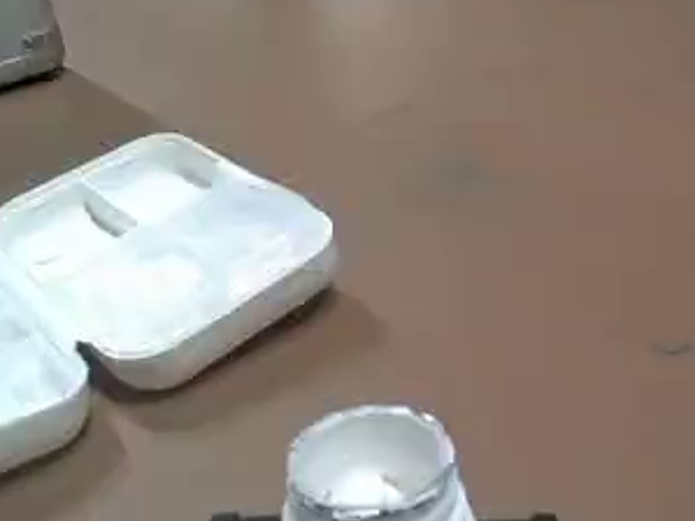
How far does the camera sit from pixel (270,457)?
22.1 centimetres
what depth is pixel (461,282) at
27.5 centimetres
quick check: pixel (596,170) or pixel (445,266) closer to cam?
pixel (445,266)
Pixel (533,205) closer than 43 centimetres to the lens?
yes
